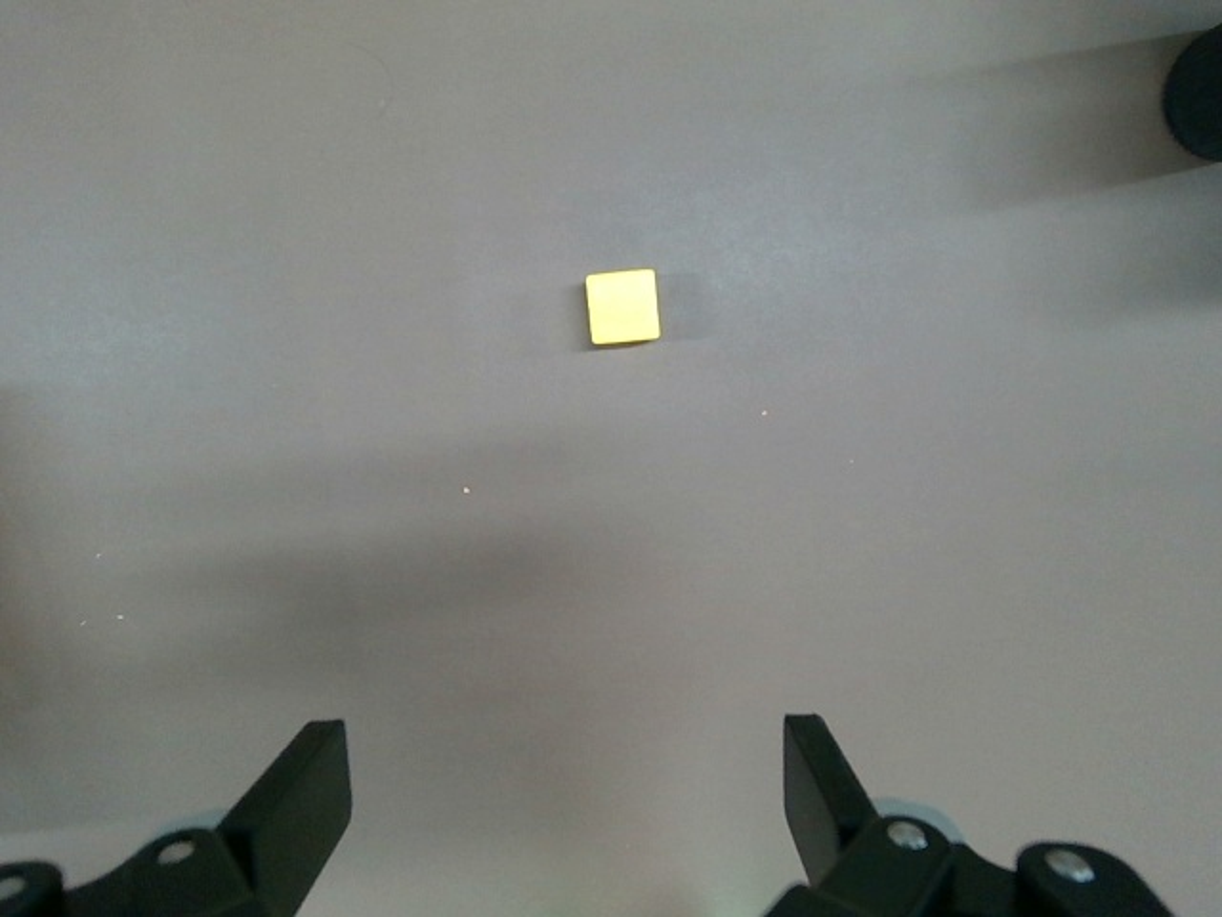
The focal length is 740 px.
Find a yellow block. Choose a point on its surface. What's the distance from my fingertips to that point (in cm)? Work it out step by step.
Where the fingertips would meet: pixel (567, 730), depth ≈ 16.4 cm
Yellow block: pixel (621, 297), depth ≈ 52.2 cm
Ahead = object depth - fingertip depth = 52.2 - 16.4 = 35.8 cm
Right of the fingertips ≈ 1.5 cm
Down from the fingertips ≈ -17.6 cm
Straight-line distance = √(ahead² + right² + down²) = √(35.8² + 1.5² + (-17.6)²) = 39.9 cm
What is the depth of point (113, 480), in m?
0.59
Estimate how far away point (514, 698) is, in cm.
62.3
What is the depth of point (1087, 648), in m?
0.61
